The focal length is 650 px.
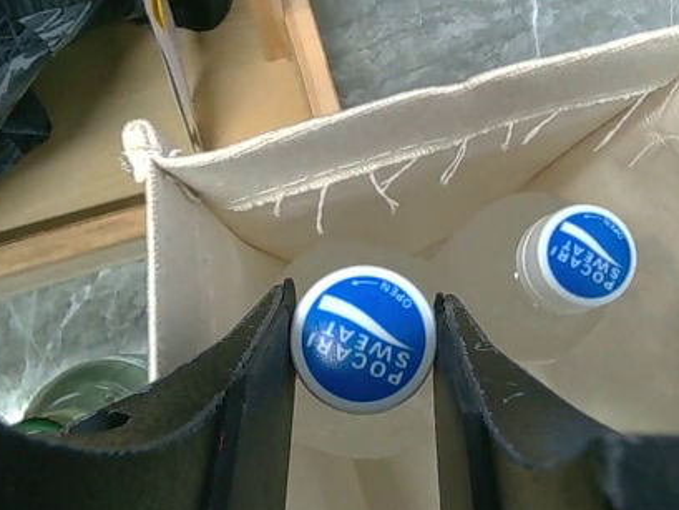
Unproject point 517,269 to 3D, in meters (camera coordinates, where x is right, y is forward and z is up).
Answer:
(0.056, 0.203, -0.005)

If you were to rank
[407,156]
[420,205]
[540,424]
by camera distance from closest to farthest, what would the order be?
[540,424], [407,156], [420,205]

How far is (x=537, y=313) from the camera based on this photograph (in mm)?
209

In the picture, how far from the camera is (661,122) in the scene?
0.577 feet

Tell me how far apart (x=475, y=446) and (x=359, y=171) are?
128 mm

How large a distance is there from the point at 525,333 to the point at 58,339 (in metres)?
0.278

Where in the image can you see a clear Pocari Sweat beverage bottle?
(364,339)

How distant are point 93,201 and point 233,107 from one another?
0.098m

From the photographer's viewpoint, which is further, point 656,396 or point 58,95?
point 58,95

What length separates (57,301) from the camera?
38.9 cm

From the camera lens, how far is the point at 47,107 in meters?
0.399

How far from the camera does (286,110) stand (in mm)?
397

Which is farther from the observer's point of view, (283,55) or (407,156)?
(283,55)

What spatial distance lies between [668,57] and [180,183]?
117 mm

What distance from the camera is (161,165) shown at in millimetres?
134

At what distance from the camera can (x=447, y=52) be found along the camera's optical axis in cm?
40.8

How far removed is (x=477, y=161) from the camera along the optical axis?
17.6 centimetres

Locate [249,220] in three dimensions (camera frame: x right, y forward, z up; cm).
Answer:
(-2.2, 16.5, 0.9)
